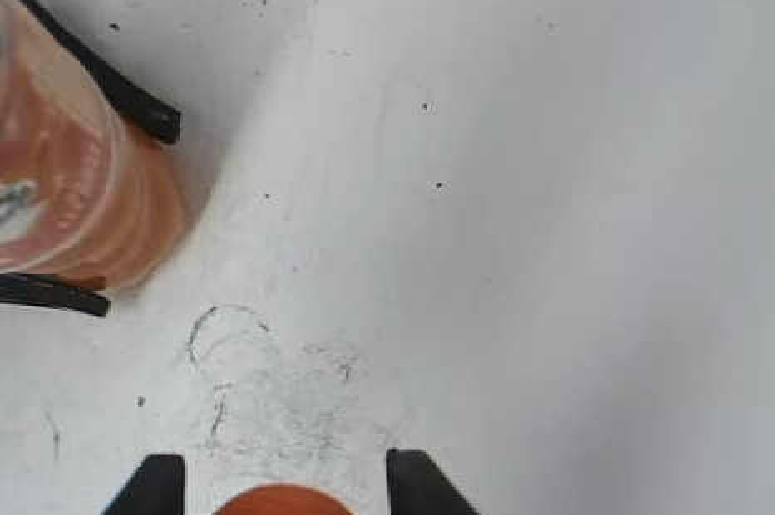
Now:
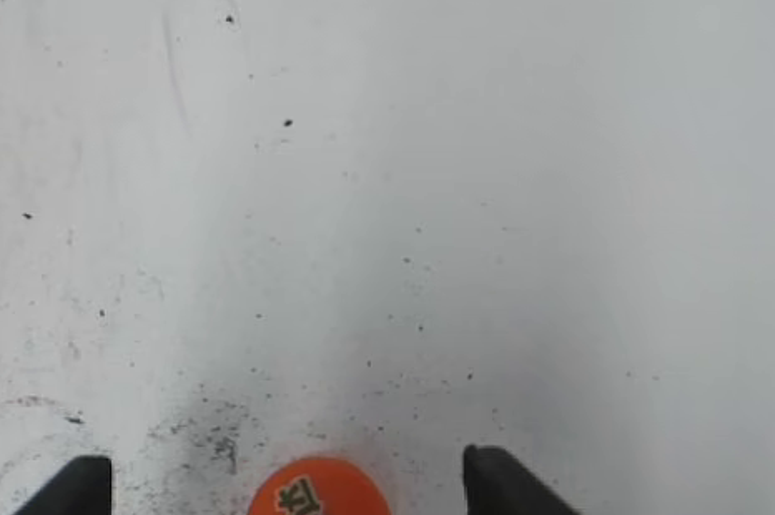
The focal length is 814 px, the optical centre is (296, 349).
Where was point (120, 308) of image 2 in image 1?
[306, 269]
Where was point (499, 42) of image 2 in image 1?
[581, 176]
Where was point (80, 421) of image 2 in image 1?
[266, 328]
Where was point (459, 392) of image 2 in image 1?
[485, 377]
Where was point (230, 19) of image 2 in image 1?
[423, 107]
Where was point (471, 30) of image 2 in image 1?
[567, 163]
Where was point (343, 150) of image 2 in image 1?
[465, 214]
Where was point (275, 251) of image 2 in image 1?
[406, 263]
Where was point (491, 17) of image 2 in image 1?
[582, 158]
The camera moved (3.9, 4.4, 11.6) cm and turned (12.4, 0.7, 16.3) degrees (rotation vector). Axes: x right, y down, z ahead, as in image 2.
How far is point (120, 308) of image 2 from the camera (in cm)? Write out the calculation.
Match in image 1: (306, 269)
Lens distortion: small
With the camera's turn undone = (306, 269) rotated by (-12.4, -0.7, -16.3) degrees = (298, 445)
Shift in x = 298 − 120 = 178 px
Pixels from centre = 298 − 296 = 2 px
Depth = (focal length × move right − pixels from centre × move ahead) / shift = (814 × 3.9 − 2 × 11.6) / 178 = (3174.6 − 23.2) / 178 = 3151.4 / 178 = 17.7 cm
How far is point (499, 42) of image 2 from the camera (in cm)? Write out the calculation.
Match in image 1: (581, 176)
Lens distortion: small
With the camera's turn undone = (581, 176) rotated by (-12.4, -0.7, -16.3) degrees = (528, 284)
Shift in y = 284 − 42 = 242 px
Pixels from centre = 284 − 349 = -65 px
Depth = (focal length × move down − pixels from centre × move ahead) / shift = (814 × 4.4 − (-65) × 11.6) / 242 = (3581.6 − (-754)) / 242 = 4335.6 / 242 = 17.9 cm
